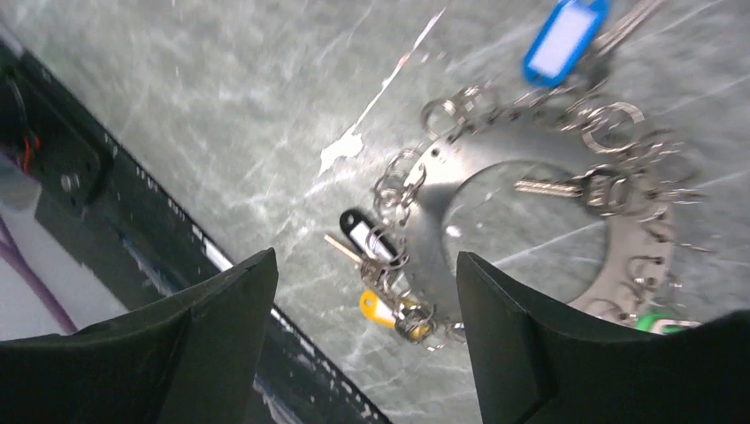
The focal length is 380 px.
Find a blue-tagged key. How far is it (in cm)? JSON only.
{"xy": [571, 26], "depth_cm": 17.6}
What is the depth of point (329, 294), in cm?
26.1
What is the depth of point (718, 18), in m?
0.161
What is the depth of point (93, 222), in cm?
31.9
